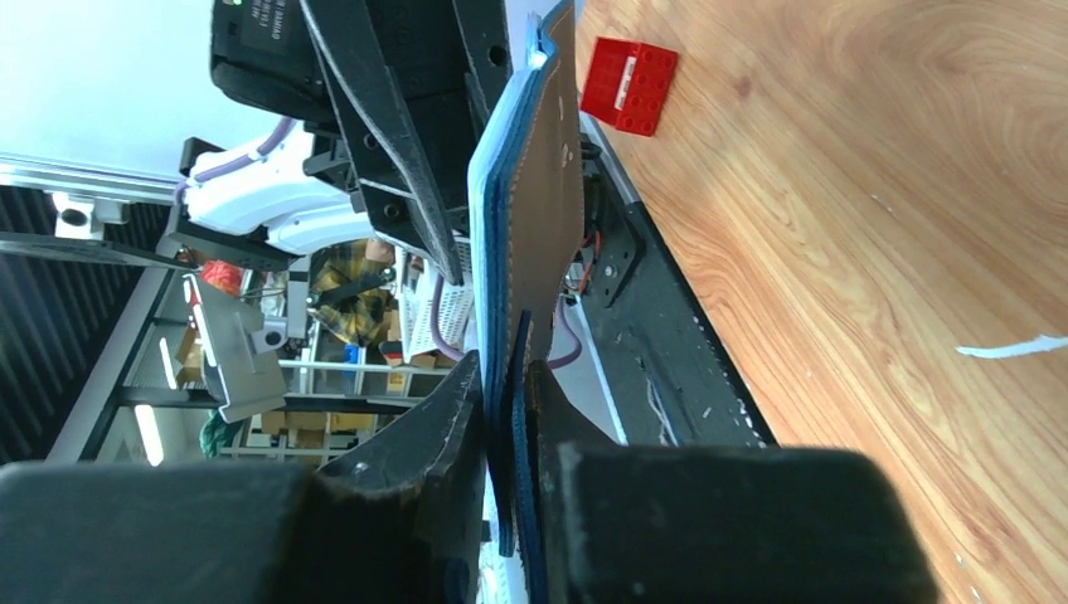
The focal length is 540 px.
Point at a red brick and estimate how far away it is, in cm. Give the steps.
Location: (629, 84)
Endpoints: (615, 129), (639, 41)
Apparent size = sqrt((639 - 615)^2 + (129 - 41)^2) = 91 px
Physical size: about 6.6 cm
Depth = focal length * physical size / apparent size = 540 * 6.6 / 91 = 39.2 cm
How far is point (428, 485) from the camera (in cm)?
6.7
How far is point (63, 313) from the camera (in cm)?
379.6
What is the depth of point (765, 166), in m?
0.305
